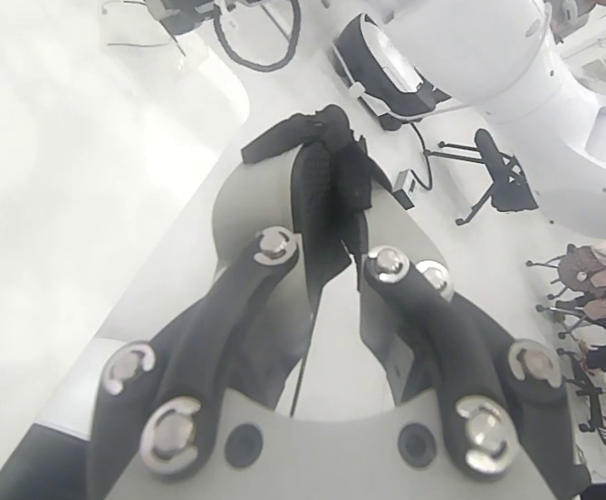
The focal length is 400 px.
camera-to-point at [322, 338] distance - 1.52 m.
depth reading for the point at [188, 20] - 0.34 m.
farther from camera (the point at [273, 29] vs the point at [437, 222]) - The point at [437, 222].
